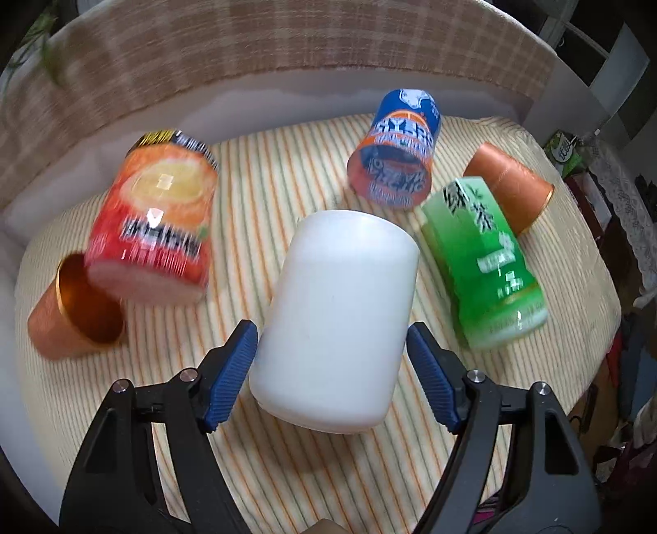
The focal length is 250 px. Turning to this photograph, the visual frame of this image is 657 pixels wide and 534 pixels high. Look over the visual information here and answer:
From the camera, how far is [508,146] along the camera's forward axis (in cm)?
27.4

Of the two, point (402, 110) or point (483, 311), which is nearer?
point (483, 311)

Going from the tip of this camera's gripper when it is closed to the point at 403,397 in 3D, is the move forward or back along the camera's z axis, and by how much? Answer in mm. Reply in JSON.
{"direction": "forward", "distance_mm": 18}

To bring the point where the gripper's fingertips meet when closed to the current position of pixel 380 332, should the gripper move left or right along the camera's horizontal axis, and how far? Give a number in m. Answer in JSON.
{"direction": "right", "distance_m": 0.021}

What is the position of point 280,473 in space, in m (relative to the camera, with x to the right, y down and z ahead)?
(-0.032, 0.140, 0.120)

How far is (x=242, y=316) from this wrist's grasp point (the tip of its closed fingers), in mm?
66

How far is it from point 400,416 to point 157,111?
33.0 cm

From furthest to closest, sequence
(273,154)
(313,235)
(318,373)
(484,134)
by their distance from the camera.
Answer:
(484,134)
(273,154)
(313,235)
(318,373)

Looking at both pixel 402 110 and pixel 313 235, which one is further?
pixel 402 110

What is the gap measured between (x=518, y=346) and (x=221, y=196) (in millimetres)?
292

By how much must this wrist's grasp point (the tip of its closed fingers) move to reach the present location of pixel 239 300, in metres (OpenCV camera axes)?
(-0.061, -0.007, 0.034)

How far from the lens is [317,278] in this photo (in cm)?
10.6

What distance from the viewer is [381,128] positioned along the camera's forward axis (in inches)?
6.61

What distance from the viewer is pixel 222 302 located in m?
0.162

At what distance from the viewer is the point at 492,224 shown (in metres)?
0.145

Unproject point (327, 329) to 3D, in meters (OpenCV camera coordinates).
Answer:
(-0.001, 0.027, 0.097)

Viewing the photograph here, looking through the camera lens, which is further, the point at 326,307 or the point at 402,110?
the point at 402,110

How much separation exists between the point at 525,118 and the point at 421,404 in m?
0.611

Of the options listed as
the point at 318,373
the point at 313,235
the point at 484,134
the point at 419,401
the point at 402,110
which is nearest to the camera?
the point at 318,373

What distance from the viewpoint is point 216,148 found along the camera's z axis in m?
0.219

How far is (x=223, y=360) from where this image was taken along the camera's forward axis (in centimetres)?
8.0

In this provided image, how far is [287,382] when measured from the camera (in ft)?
0.300

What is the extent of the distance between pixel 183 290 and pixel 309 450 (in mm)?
126

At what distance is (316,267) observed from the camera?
0.108 m

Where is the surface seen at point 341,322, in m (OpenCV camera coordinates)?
(0.004, 0.024, 0.097)

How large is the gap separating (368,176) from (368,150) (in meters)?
0.025

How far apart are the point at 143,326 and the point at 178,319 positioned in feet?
0.106
